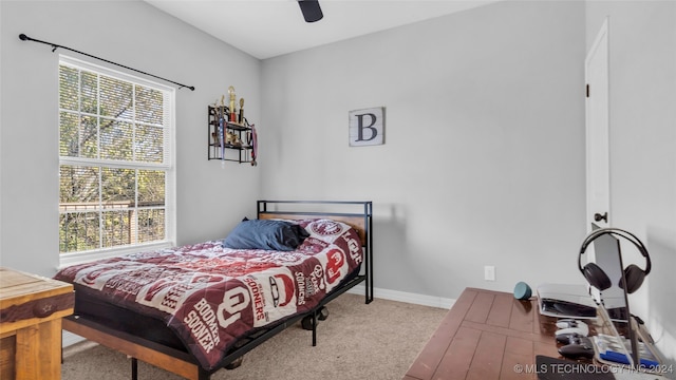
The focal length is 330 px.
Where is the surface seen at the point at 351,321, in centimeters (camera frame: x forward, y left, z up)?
(276, -11, -111)

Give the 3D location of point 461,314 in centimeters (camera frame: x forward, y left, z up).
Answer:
(142, -53, -54)

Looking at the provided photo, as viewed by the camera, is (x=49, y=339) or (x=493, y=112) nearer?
(x=49, y=339)

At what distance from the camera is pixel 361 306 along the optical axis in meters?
3.11

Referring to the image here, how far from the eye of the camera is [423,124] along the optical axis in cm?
319

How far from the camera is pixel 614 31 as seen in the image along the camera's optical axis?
5.66 ft

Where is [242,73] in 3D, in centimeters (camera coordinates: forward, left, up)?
(386, 113, 138)

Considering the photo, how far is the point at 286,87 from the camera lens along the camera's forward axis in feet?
13.0

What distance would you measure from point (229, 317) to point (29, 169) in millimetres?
1782

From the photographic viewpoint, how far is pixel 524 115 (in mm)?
2777

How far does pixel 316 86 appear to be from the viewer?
3760mm

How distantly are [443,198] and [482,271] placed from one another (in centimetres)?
73

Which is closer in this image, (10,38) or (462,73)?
(10,38)

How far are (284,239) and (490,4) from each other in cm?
277

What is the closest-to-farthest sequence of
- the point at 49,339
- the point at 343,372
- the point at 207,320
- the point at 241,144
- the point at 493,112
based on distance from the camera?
the point at 49,339 < the point at 207,320 < the point at 343,372 < the point at 493,112 < the point at 241,144

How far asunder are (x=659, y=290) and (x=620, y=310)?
334mm

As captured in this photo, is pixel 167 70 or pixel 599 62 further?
pixel 167 70

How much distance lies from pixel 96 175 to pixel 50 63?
0.83 metres

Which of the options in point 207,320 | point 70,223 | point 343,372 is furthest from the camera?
point 70,223

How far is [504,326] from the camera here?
4.23ft

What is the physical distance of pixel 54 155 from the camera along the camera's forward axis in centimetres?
228

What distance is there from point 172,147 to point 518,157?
10.3 feet

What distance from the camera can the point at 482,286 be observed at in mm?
2924
